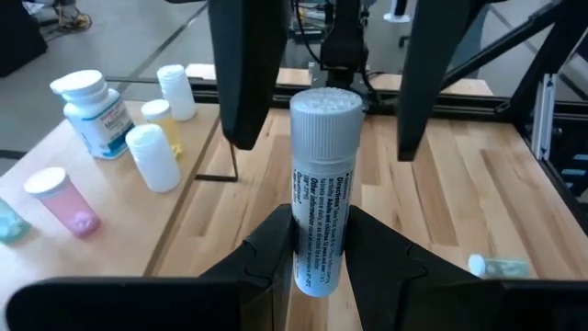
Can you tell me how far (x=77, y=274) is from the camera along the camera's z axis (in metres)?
0.23

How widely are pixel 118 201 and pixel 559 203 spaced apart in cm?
60.6

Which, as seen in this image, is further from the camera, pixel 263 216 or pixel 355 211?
pixel 263 216

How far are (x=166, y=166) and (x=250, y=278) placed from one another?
0.818 ft

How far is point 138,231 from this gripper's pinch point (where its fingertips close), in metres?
0.21

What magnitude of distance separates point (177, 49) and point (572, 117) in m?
2.95

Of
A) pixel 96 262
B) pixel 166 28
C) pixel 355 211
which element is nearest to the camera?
pixel 355 211

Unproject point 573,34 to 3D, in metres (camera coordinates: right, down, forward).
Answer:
(0.445, -0.213, 0.473)

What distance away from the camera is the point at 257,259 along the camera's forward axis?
66 millimetres

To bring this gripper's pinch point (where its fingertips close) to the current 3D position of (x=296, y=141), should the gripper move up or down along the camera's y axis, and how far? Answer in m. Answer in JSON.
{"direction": "up", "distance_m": 0.026}

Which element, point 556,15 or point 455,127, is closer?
point 556,15

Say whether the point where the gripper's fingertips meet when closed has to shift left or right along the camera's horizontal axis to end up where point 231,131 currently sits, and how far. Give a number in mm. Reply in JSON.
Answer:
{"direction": "left", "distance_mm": 30}

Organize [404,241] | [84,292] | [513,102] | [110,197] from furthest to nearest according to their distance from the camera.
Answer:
[513,102]
[110,197]
[404,241]
[84,292]

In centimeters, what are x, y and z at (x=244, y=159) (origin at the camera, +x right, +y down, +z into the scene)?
(-9.2, -1.5, 54.0)

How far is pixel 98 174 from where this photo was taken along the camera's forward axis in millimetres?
310

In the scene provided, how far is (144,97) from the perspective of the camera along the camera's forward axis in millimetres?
2199

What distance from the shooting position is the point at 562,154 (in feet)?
2.05

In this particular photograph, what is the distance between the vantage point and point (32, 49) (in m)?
2.67

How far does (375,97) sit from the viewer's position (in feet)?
2.05

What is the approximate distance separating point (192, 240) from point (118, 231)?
0.17 metres

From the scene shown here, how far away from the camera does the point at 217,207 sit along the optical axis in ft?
1.52

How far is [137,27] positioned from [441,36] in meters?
3.90

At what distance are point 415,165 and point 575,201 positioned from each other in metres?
0.24

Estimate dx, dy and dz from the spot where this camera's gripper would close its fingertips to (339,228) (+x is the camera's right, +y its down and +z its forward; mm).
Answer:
(4, 0, -13)

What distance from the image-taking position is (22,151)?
179.7 centimetres

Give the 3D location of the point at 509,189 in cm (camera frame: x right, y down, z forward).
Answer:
(34.8, 3.6, 48.1)

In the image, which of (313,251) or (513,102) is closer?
(313,251)
